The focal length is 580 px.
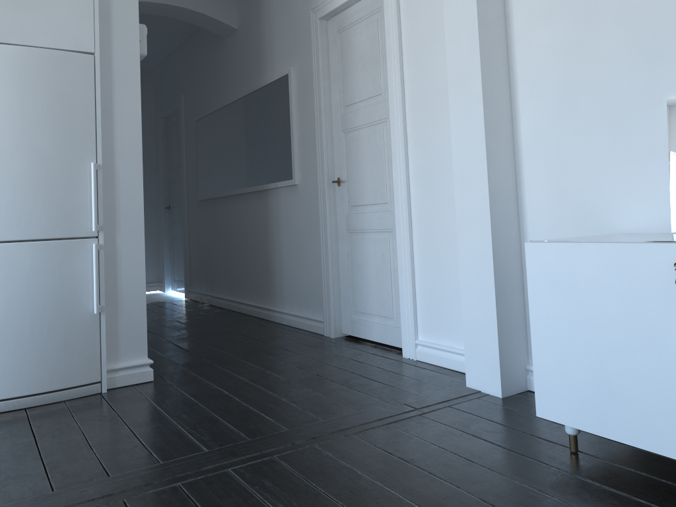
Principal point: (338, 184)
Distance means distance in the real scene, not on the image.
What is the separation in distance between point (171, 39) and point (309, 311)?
4.04 meters

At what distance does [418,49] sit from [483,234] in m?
1.26

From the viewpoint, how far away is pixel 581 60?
99.2 inches

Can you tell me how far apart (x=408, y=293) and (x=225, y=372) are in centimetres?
116

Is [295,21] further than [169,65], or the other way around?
[169,65]

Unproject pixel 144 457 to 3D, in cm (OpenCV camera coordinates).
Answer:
(-72, 101, 216)

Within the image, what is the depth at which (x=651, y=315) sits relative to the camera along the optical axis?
1703 mm

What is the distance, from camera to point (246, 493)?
5.99ft

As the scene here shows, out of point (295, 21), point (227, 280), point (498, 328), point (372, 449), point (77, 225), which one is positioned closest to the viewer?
point (372, 449)

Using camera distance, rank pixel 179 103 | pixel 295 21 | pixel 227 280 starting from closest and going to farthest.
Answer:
pixel 295 21 → pixel 227 280 → pixel 179 103

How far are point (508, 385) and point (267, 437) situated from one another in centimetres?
113

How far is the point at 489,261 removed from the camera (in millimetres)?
2703

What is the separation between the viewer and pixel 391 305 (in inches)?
147

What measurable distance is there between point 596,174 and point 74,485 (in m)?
2.29

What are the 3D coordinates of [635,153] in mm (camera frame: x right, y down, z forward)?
(1185, -122, 2317)

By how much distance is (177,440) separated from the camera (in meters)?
2.31

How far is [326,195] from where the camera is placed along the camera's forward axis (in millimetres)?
4252

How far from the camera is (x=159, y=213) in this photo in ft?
26.3

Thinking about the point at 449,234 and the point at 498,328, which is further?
the point at 449,234

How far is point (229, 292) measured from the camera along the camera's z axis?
5.91m

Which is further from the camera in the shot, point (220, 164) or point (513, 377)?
point (220, 164)

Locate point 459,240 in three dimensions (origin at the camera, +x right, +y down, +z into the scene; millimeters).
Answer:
(600, 278, 2864)

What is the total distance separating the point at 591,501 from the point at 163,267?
22.4 ft
